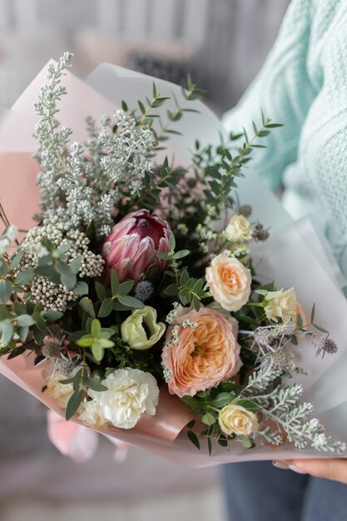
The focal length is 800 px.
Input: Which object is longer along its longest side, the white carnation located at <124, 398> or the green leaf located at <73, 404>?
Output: The white carnation.
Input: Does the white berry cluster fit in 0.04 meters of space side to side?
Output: No.
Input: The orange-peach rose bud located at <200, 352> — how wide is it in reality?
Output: Approx. 0.083 meters.
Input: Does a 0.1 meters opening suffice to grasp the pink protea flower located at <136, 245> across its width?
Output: Yes.
